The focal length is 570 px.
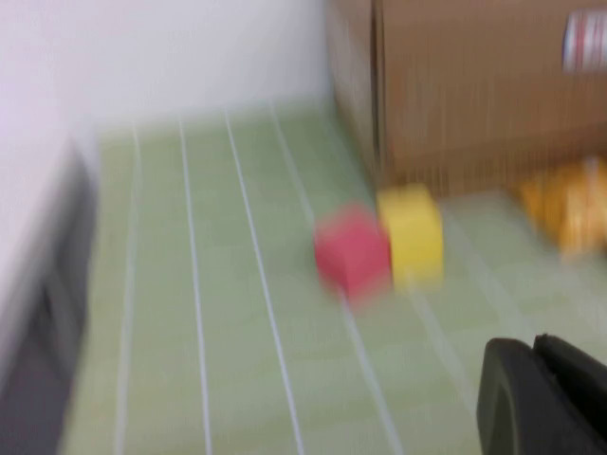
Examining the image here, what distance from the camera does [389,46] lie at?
371 millimetres

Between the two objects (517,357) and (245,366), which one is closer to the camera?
(517,357)

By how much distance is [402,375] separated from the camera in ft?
1.117

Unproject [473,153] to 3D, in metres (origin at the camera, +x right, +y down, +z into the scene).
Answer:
(0.130, -0.062, 0.431)

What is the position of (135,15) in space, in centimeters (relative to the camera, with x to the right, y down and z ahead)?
(-16.5, -22.0, 57.6)

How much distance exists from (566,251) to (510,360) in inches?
13.70

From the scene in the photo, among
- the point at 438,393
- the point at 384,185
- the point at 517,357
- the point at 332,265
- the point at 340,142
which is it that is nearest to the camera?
the point at 517,357

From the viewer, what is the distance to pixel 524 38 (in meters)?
0.380

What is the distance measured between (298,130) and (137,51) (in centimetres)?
18.5

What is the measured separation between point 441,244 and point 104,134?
16.43 inches

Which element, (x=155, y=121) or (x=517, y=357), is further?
(x=155, y=121)

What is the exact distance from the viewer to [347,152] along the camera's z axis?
1.839ft

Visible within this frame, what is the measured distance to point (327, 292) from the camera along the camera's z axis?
1.320 feet

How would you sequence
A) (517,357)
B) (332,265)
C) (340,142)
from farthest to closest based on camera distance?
(340,142)
(332,265)
(517,357)

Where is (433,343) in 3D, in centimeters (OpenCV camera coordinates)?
(8.3, 6.7, 35.7)

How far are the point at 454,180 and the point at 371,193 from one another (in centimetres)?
7.8

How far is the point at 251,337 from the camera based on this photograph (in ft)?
1.232

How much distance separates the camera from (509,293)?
38.6 cm

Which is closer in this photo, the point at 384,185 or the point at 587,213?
the point at 587,213

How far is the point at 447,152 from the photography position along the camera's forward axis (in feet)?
1.399

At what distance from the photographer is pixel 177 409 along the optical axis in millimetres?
338

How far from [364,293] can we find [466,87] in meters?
0.158

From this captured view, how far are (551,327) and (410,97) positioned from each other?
0.176 meters
